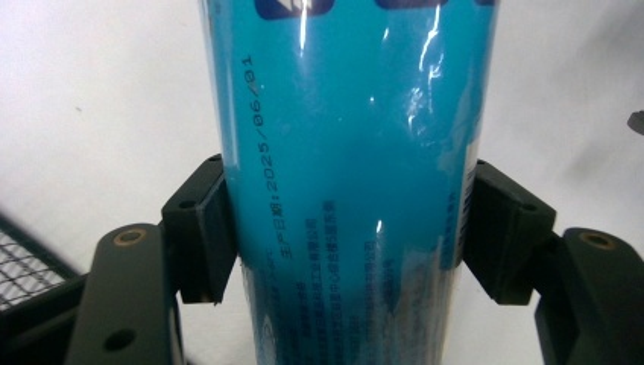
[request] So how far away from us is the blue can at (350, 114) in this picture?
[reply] 5.9 cm.
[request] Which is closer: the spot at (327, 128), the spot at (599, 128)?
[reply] The spot at (327, 128).
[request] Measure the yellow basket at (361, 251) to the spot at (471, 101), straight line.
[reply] There isn't a yellow basket in this view.
